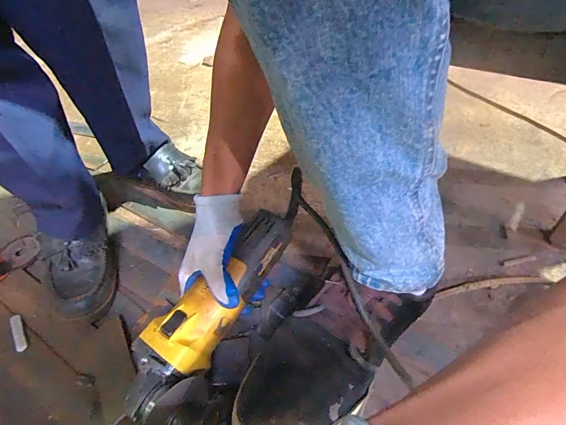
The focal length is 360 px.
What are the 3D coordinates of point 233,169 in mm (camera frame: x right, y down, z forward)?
(-58, -49, 405)

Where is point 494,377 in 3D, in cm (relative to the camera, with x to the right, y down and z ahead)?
(9.5, 7.4, 16.7)

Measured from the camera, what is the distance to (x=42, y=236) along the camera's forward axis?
1.616 feet

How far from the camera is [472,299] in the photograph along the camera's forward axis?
0.501 m

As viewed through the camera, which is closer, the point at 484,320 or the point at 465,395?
the point at 465,395

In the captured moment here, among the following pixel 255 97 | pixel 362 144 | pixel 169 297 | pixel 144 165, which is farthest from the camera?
pixel 144 165

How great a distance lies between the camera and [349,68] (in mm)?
207

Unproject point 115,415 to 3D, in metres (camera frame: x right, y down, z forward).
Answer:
(-0.187, 0.226, 0.384)

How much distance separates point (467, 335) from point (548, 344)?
324 mm

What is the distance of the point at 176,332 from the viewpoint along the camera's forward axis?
1.157 ft

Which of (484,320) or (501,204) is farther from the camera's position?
(501,204)

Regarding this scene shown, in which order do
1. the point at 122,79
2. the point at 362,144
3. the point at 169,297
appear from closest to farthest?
the point at 362,144 < the point at 122,79 < the point at 169,297

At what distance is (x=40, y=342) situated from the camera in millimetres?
456

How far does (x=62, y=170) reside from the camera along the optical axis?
43.6cm

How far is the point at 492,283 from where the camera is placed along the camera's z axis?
51.4cm

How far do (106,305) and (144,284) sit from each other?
0.196 feet

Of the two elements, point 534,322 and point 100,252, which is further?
point 100,252

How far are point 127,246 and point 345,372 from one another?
0.429m

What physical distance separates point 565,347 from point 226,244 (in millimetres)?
291

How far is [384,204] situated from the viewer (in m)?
0.274

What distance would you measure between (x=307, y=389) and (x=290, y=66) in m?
0.253

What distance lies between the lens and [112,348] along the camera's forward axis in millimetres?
440

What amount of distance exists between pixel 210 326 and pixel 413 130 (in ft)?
0.883
